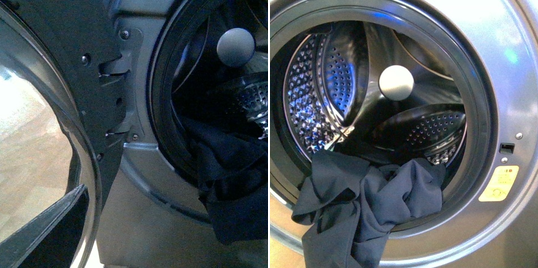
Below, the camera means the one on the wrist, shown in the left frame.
Measured along the approach axis, the fingertips are short of the clothes at (253, 182) by 21.2cm.
I need to move sideways to line up with the clothes at (253, 182), and the move is 12.9cm right.
